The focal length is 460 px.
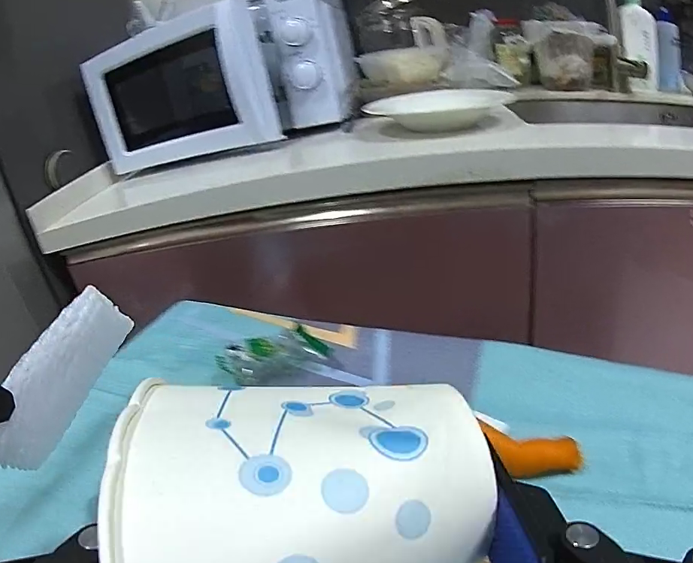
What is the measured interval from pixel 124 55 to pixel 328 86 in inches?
14.38

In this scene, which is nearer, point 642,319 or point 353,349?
point 353,349

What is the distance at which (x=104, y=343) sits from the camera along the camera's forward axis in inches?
8.67

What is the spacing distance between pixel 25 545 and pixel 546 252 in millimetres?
624

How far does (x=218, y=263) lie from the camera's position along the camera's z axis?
63.6cm

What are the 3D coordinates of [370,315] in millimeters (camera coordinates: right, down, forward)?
(34, 47, 641)

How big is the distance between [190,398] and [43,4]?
38.56 inches

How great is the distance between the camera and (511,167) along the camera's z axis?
51.0 cm

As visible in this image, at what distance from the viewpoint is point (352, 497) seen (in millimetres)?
77

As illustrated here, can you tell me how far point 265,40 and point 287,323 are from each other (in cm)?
51.2

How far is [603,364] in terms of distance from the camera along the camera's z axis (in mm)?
278

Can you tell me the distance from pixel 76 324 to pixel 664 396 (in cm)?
35.2

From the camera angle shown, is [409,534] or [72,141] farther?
[72,141]

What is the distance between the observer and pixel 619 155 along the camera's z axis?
0.47m

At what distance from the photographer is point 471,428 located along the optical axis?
3.79 inches

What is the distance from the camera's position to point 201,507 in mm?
69

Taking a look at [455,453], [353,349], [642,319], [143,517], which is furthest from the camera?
[642,319]

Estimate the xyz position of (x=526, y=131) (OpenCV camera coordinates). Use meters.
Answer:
(0.240, -0.206, 0.565)

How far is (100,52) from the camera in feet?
2.71

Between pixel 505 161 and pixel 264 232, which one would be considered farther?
pixel 264 232

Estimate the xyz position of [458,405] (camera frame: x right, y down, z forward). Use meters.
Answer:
(0.026, 0.028, 0.102)

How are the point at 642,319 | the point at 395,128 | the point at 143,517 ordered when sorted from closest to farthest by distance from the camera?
the point at 143,517 < the point at 642,319 < the point at 395,128

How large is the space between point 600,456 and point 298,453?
0.724 feet
